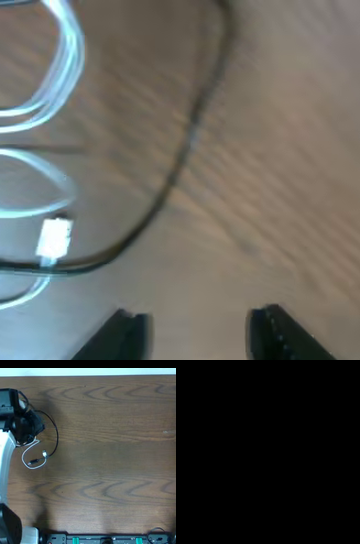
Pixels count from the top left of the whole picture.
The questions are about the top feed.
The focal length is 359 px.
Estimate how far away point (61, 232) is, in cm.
24.5
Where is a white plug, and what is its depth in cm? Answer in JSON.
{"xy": [56, 241], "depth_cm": 24.4}
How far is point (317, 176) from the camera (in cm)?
32.5
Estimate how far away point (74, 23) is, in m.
0.23
